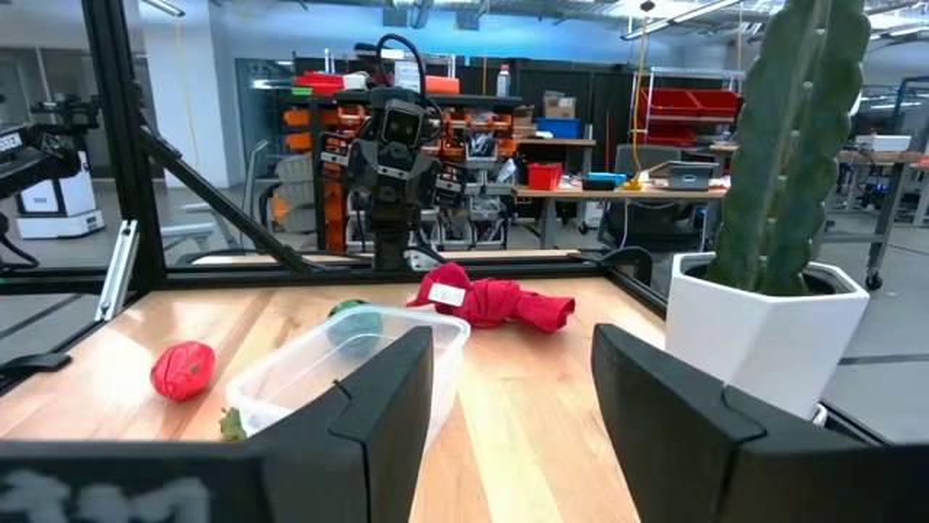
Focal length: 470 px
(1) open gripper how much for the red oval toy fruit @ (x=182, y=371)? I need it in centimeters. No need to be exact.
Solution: 6 cm or so.
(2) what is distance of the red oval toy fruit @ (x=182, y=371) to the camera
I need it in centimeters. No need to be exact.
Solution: About 41 cm.
